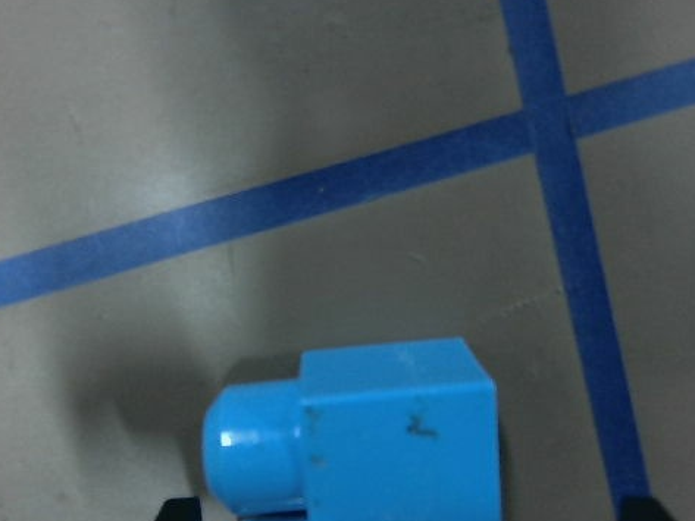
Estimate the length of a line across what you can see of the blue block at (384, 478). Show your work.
Real size ≈ 5.8 cm
Edges: (210, 484), (499, 475)
Size in pixels = √((499 − 210)² + (484 − 475)²) = 289 px
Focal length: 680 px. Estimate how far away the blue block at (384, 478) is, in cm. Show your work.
Depth = focal length × real size / size in pixels = 680 × 5.8 / 289 = 13.6 cm
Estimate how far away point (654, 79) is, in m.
0.156
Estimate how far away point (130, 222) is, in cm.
15.3
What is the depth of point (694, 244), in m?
0.163
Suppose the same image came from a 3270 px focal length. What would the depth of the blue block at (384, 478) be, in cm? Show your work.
Depth = focal length × real size / size in pixels = 3270 × 5.8 / 289 = 65.6 cm
